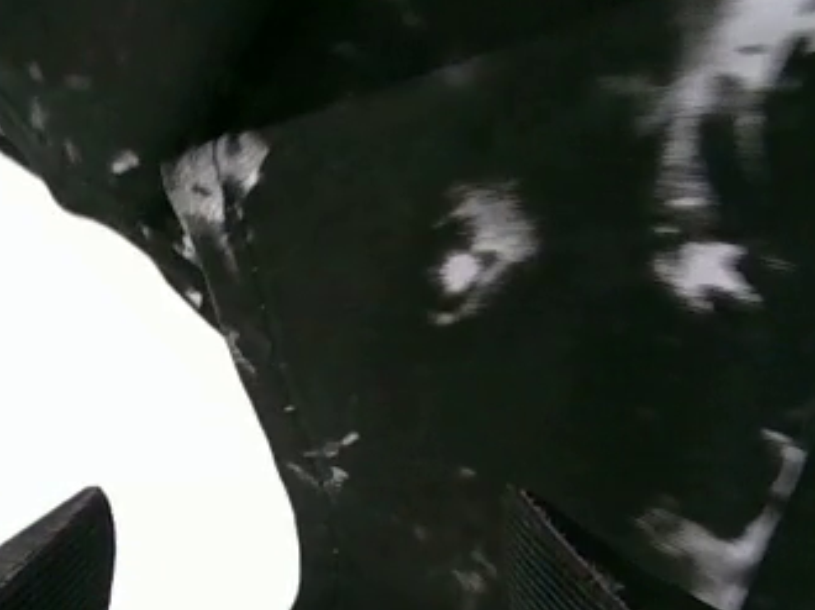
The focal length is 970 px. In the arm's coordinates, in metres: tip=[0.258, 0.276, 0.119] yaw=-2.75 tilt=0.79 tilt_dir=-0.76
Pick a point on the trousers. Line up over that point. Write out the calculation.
Trousers: pixel (566, 282)
Where the gripper would land: (446, 426)
Offset right in the image ≈ 0.027 m
Offset up in the image ≈ 0.034 m
Image right, in the arm's axes = (cos(yaw), sin(yaw)) = (cos(-2.75), sin(-2.75)) = (-0.924, -0.382)
Image up, in the arm's axes = (-sin(yaw), cos(yaw)) = (0.382, -0.924)
Move = offset right × image right + offset up × image up = 0.027 × (-0.924, -0.382) + 0.034 × (0.382, -0.924) = (-0.012, -0.042) m
New position = tip + move = (0.258, 0.276) + (-0.012, -0.042) = (0.246, 0.234) m
Distance to move = √((-0.012)² + (-0.042)²) = 0.044 m
Lined up to begin with (within 0.02 m)? 0.044 ≥ 0.02, so no
